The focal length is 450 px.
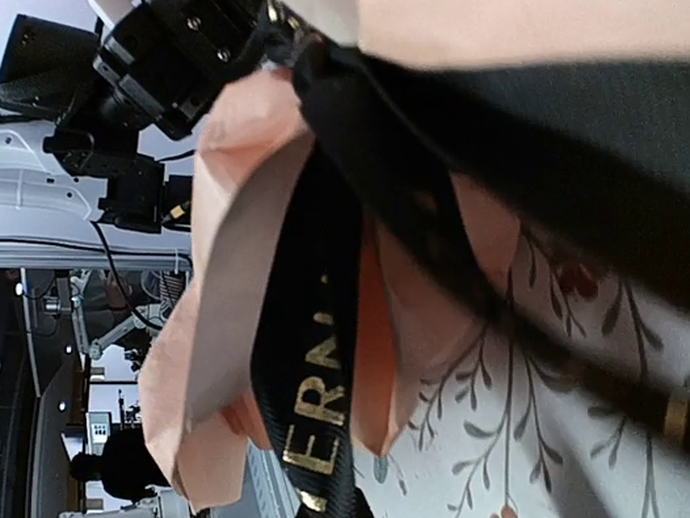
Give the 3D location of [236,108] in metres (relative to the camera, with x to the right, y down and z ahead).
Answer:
(-0.024, -0.033, 0.093)

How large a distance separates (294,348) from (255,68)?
0.504 feet

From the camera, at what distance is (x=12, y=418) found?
3440 mm

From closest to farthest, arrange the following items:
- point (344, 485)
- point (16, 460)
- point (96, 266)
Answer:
point (344, 485) → point (96, 266) → point (16, 460)

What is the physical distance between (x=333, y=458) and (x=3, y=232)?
853mm

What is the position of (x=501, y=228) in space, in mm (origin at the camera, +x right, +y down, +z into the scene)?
(38, -8, 105)

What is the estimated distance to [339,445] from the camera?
7.8 centimetres

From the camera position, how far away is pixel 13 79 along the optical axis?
0.644 ft

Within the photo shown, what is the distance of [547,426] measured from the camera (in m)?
0.094

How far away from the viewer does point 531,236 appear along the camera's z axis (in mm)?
104

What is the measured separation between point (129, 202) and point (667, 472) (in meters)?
0.504

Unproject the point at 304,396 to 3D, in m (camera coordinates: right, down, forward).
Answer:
(-0.007, 0.026, 0.081)

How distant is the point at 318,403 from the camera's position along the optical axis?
0.080 meters

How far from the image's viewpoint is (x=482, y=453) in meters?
0.114

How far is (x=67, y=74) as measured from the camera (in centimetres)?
21.4

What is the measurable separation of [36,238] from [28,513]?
4.132m

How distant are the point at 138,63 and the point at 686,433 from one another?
0.760 ft

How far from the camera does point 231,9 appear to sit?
0.179 metres

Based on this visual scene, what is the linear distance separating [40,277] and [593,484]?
41.68 inches

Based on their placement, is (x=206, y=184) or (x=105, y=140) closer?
(x=206, y=184)

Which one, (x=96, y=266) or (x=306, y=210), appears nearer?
(x=306, y=210)

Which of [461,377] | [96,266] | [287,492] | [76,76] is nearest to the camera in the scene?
[461,377]

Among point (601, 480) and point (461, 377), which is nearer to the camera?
point (601, 480)
